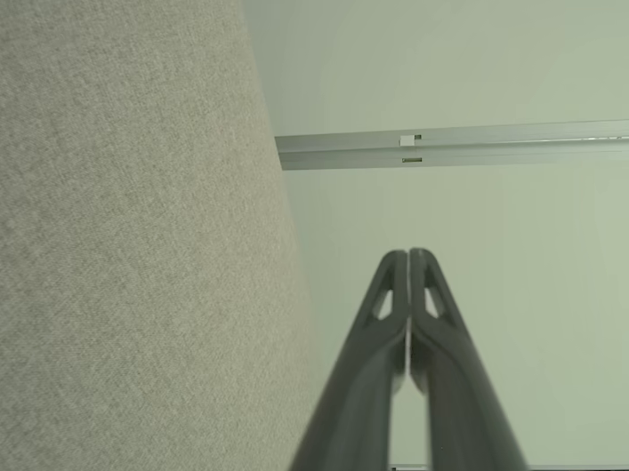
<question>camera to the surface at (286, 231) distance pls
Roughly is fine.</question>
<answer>46 centimeters, roughly.</answer>
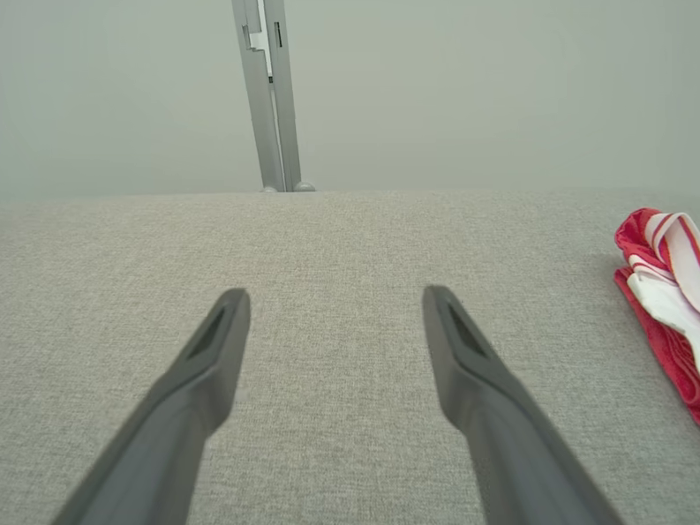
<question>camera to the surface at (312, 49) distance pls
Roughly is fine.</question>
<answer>68 centimeters, roughly.</answer>
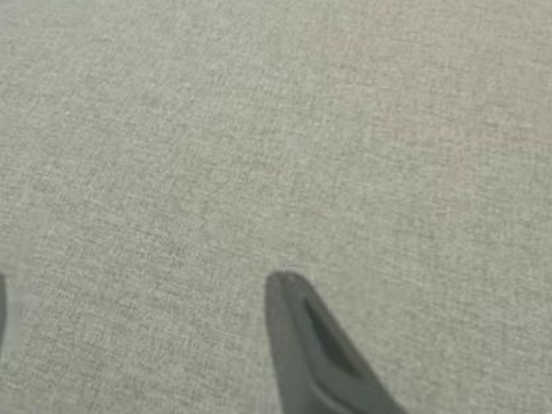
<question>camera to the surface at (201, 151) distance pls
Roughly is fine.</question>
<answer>24 centimeters, roughly.</answer>
